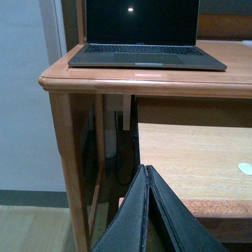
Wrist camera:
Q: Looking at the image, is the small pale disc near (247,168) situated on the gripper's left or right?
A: right
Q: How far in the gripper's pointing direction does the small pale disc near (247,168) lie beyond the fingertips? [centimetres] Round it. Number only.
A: 14
